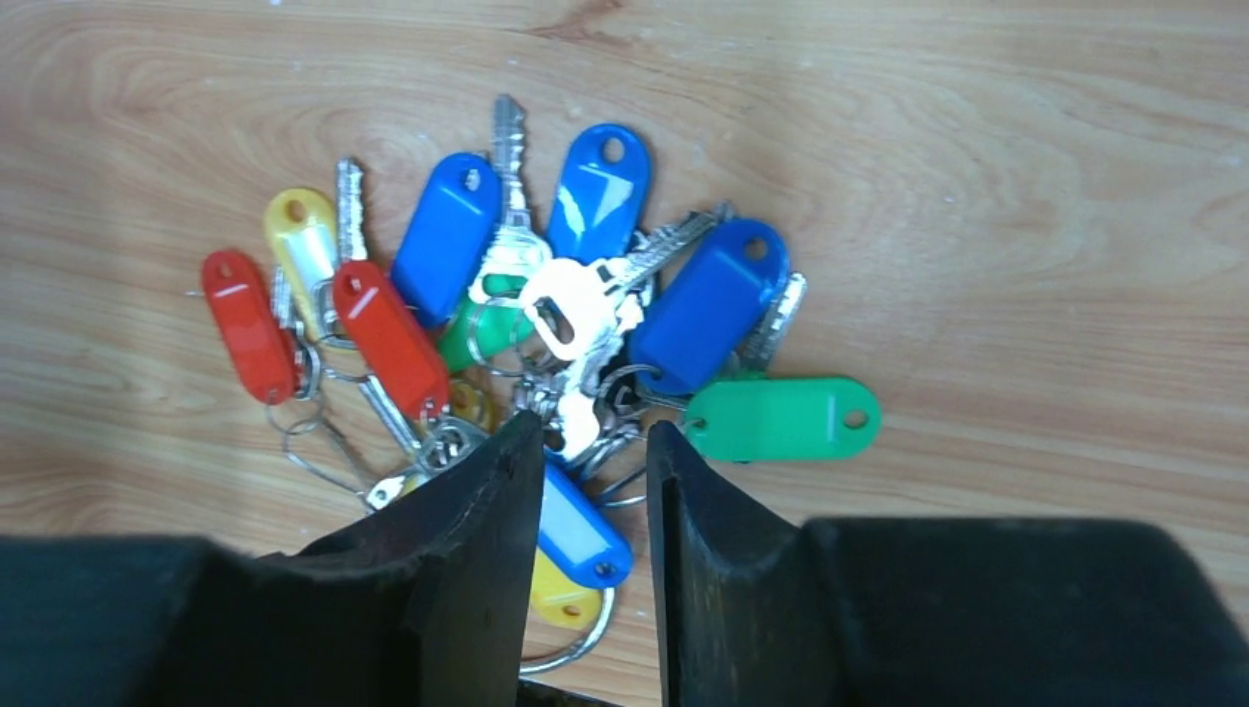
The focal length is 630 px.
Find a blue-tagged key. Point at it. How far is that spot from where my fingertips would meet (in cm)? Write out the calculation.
Where the fingertips would meet: at (593, 426), depth ~ 14.9 cm
Blue-tagged key: at (448, 234), depth ~ 16.3 cm
Ahead = object depth - fingertip depth = 16.3 - 14.9 = 1.4 cm
Right of the fingertips ~ -3.8 cm
Down from the fingertips ~ -4.8 cm
Total distance = sqrt(ahead**2 + right**2 + down**2) = sqrt(1.4**2 + (-3.8)**2 + (-4.8)**2) = 6.3 cm
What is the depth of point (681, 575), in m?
0.07
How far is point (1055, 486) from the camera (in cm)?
15.5
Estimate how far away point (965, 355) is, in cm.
15.1
